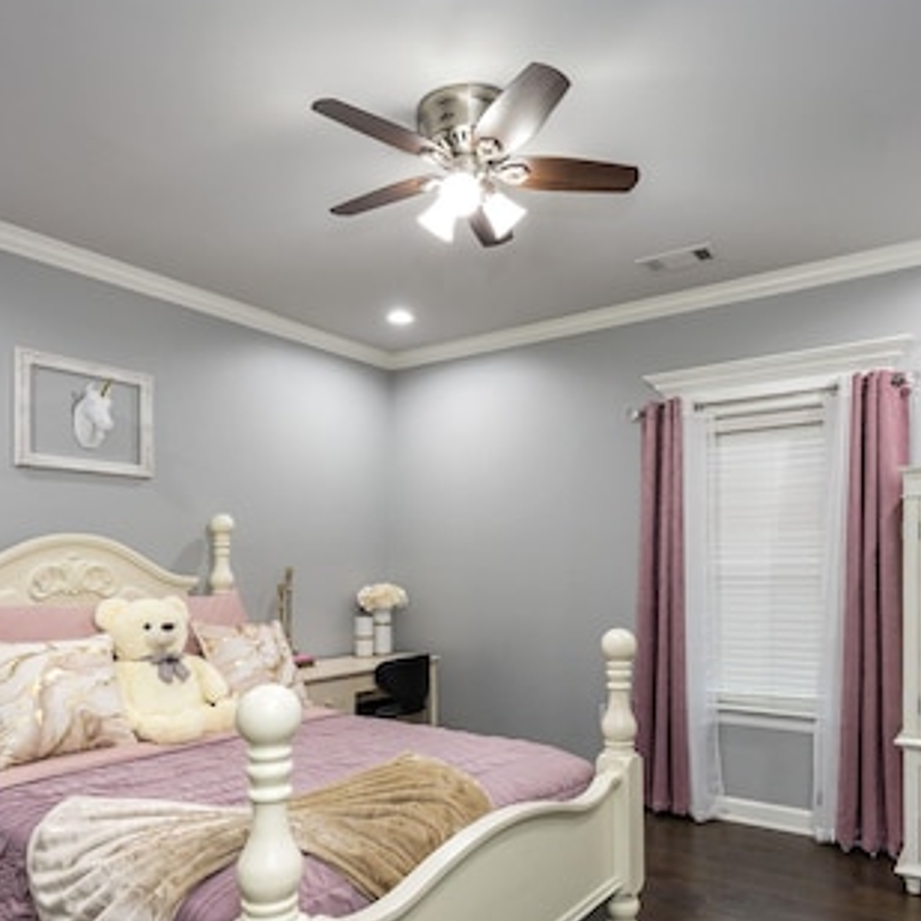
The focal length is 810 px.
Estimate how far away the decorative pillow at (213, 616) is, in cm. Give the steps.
Endpoints: (190, 620), (248, 620)
Real span ~ 27.3 cm
Span in the image = 248 - 190 = 58 px
Distance from the camera = focal length * real span / span in the image = 810 * 27.3 / 58 = 381.3 cm
